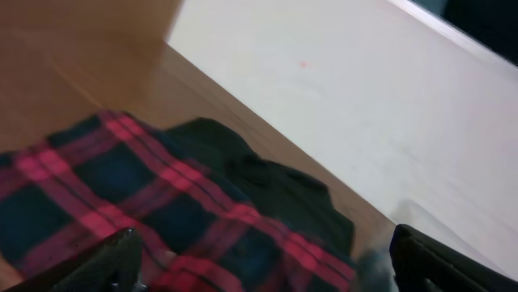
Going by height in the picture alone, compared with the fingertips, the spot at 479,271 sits lower.
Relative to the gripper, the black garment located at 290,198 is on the right.
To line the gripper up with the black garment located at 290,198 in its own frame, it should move 4.3 centimeters right and 16.4 centimeters down.
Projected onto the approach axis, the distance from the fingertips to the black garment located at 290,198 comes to 24.1 centimeters.
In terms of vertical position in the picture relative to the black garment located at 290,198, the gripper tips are further down.
